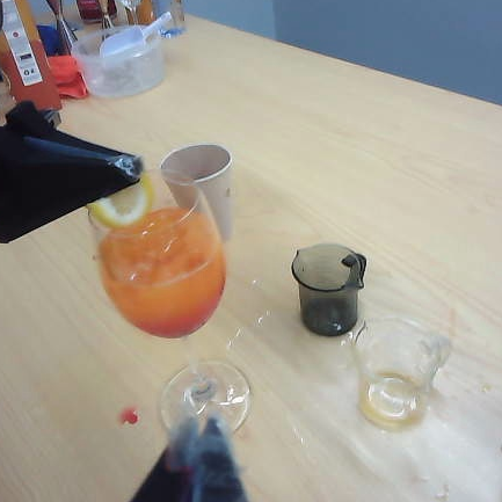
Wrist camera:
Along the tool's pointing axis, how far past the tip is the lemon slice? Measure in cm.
Approx. 20.7 centimeters
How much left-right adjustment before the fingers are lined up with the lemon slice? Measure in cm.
Left by 7.3 centimeters
